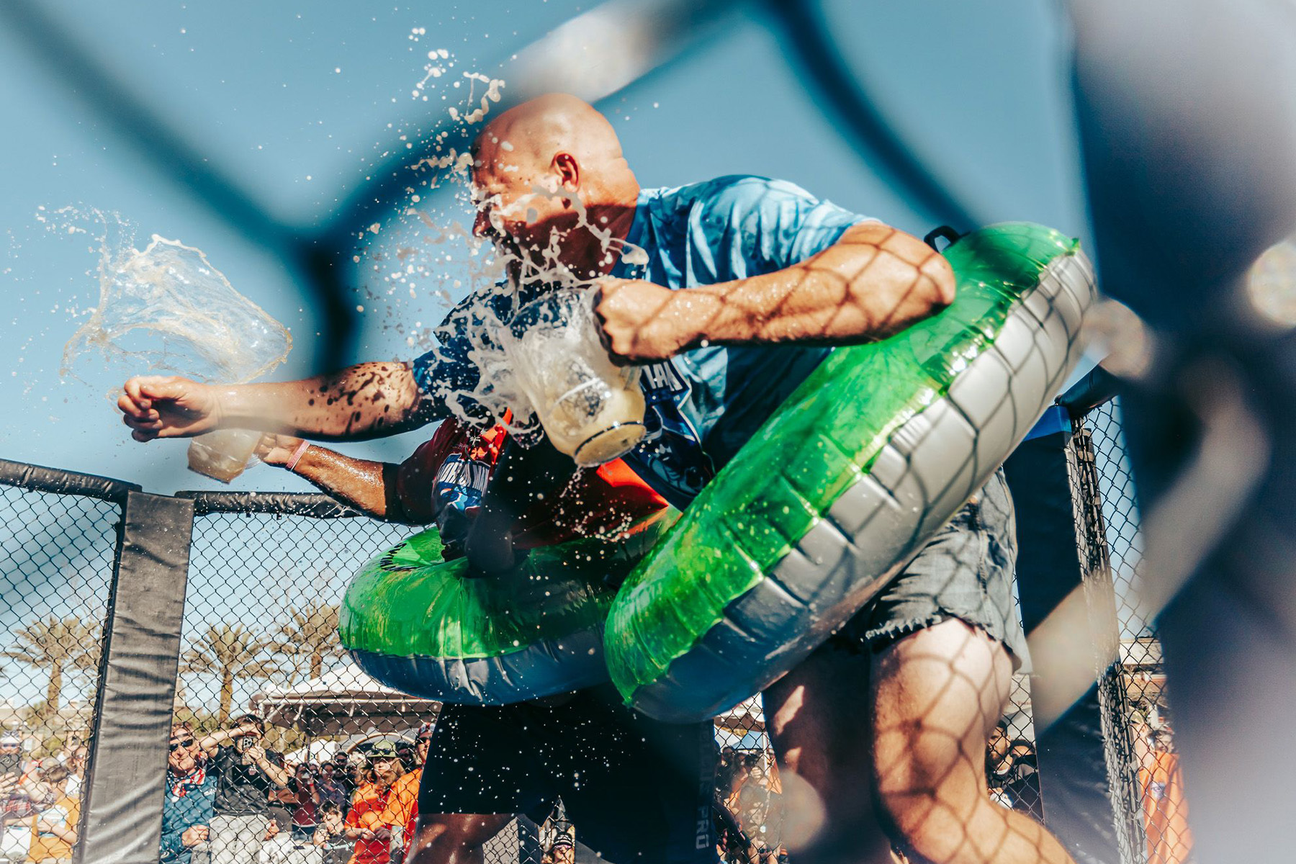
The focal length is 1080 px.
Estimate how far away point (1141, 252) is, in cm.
98.4
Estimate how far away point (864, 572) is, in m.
0.999
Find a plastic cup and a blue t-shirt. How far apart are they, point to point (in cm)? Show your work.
Plastic cup: at (574, 379), depth ≈ 106.2 cm
Blue t-shirt: at (709, 374), depth ≈ 117.3 cm
Gap across the image ≈ 13.9 cm
Depth gap = 117.3 − 106.2 = 11.1 cm
Straight-line distance = √(gap across the image² + depth gap²) = √(13.9² + 11.1²) = 17.8 cm
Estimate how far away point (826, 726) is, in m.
1.276
